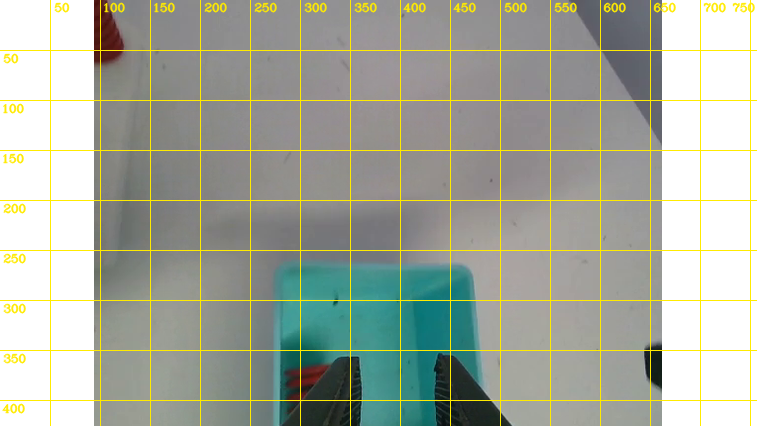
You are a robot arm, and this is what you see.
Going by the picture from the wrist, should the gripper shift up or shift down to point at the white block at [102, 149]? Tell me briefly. Up, in its own frame.
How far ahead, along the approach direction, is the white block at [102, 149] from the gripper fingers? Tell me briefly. 15 centimeters from the fingertips.
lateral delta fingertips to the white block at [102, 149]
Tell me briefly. Around 17 centimeters to the left.
